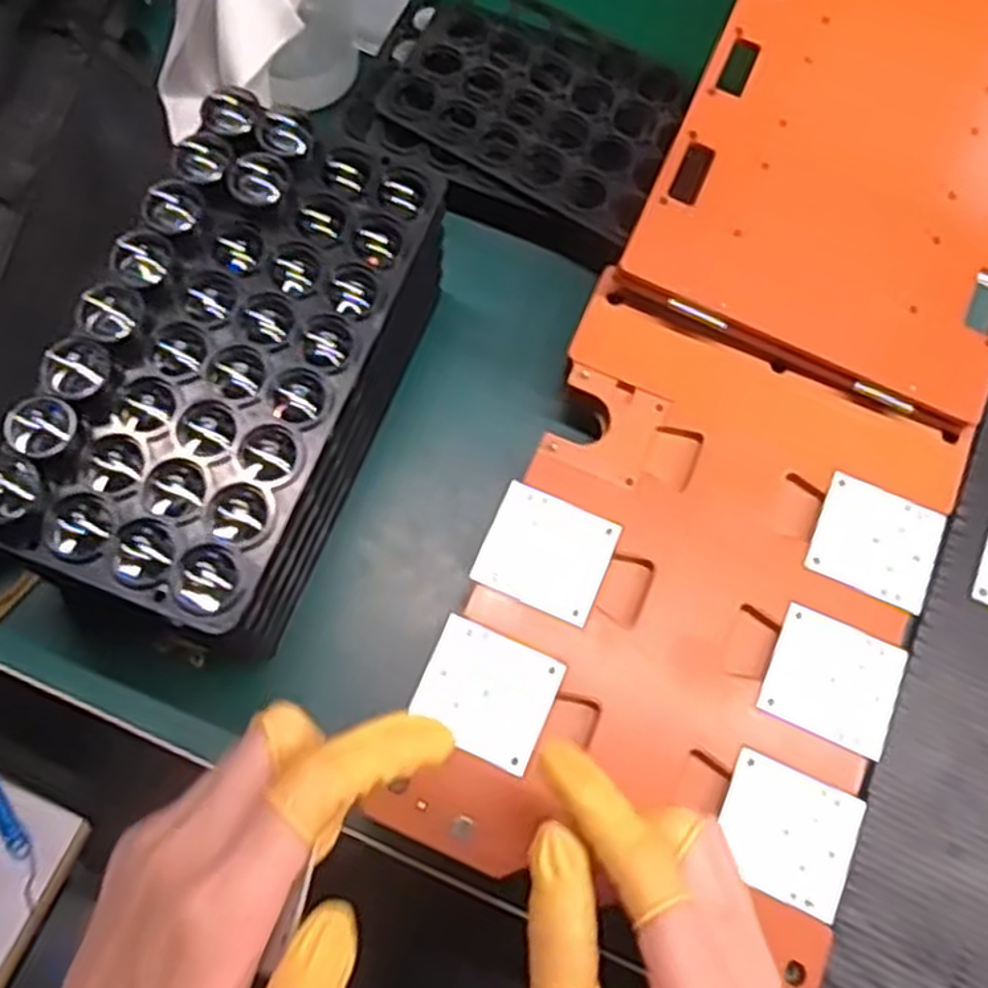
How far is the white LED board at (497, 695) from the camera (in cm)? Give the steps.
Edges: (425, 668), (545, 723)
True span ≈ 5.0 cm
Apparent span = √((545 − 425)² + (723 − 668)²) = 132 px
Focal length ≈ 950 px
Distance = focal length × true span / apparent span = 950 × 5.0 / 132 = 36.0 cm
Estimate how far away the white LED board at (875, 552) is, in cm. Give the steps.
Edges: (817, 517), (934, 567)
True span ≈ 5.2 cm
Apparent span = √((934 − 817)² + (567 − 517)²) = 127 px
Distance = focal length × true span / apparent span = 950 × 5.2 / 127 = 38.9 cm
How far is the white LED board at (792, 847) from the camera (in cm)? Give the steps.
Edges: (720, 808), (850, 866)
True span ≈ 5.1 cm
Apparent span = √((850 − 720)² + (866 − 808)²) = 142 px
Distance = focal length × true span / apparent span = 950 × 5.1 / 142 = 34.1 cm
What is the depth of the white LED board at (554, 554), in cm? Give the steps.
Edges: (489, 527), (604, 577)
True span ≈ 5.0 cm
Apparent span = √((604 − 489)² + (577 − 527)²) = 125 px
Distance = focal length × true span / apparent span = 950 × 5.0 / 125 = 38.0 cm
